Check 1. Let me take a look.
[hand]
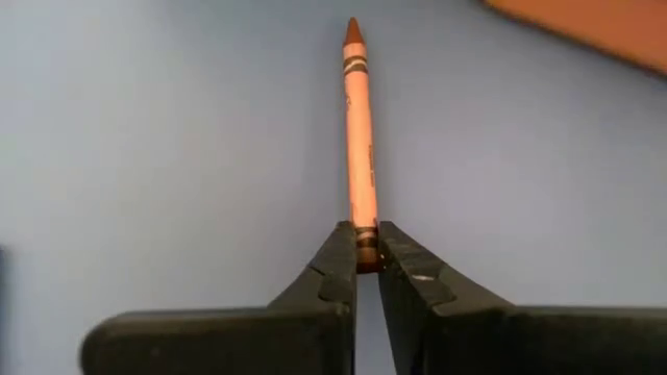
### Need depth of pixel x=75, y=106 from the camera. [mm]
120

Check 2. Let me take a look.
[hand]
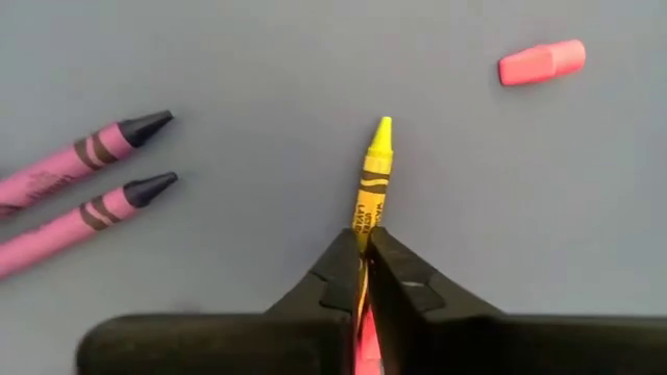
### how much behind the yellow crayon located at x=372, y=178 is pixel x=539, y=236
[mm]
26

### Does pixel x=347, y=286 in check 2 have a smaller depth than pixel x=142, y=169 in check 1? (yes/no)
Yes.

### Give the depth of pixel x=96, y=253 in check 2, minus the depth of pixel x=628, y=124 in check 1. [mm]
-25

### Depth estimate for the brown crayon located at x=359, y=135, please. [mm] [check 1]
110

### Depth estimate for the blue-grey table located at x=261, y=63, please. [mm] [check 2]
99

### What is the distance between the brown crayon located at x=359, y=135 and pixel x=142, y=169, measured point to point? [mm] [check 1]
75

